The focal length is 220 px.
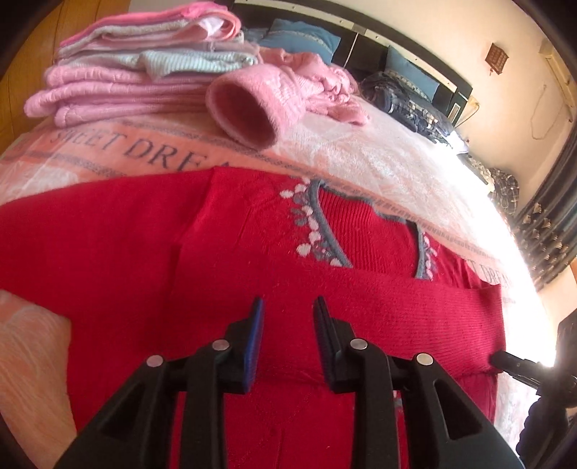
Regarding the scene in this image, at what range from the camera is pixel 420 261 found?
0.23m

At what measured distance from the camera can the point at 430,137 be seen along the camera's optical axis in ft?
2.98

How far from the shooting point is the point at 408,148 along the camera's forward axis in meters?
0.55

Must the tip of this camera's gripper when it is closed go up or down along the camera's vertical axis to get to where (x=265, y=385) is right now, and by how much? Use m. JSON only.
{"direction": "down", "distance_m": 0.049}

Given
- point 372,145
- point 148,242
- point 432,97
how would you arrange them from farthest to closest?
1. point 432,97
2. point 372,145
3. point 148,242

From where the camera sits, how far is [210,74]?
24.4cm

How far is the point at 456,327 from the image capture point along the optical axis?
17.4 centimetres

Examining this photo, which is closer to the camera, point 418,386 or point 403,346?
point 418,386

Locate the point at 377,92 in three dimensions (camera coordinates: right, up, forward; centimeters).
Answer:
(44.2, 75.1, 83.1)

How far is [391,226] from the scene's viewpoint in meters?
0.25

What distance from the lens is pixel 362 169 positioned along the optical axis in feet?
1.08

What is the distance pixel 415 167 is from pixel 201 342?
1.840ft

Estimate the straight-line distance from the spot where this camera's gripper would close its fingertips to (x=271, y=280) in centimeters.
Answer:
3.3

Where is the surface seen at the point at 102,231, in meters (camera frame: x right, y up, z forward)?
(-0.154, 0.012, 0.138)

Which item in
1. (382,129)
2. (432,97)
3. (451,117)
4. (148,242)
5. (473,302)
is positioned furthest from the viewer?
(451,117)

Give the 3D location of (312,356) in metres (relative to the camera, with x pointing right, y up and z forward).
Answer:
(0.017, -0.073, 0.133)

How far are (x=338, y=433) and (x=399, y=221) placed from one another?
0.806ft

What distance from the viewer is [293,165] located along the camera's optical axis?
0.27 meters

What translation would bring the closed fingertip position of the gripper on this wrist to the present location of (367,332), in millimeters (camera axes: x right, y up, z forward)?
(61, -31, 21)

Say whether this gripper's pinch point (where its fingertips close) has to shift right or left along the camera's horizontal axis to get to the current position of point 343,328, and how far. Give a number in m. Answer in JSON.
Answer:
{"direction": "right", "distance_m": 0.025}

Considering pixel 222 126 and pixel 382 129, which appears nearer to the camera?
pixel 222 126

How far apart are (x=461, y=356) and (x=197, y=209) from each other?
0.30 m

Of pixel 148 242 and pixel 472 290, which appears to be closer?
pixel 148 242

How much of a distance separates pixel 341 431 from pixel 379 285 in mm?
126

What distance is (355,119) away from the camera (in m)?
0.45

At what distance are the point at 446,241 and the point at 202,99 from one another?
1.512 ft

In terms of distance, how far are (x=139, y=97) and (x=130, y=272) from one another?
0.30 meters
